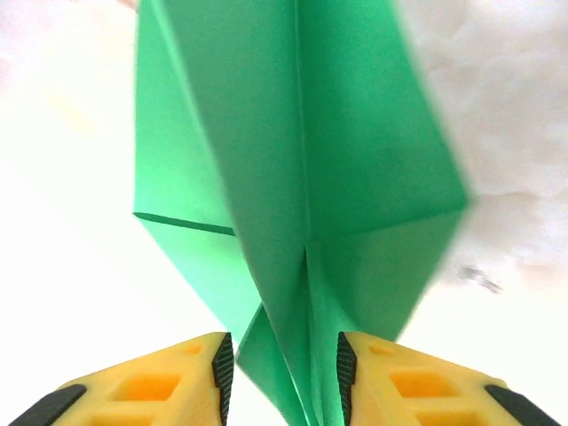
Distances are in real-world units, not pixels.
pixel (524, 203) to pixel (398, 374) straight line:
7 centimeters
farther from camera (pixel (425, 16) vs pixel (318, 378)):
Pixel (318, 378)
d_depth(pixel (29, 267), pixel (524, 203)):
4 centimeters
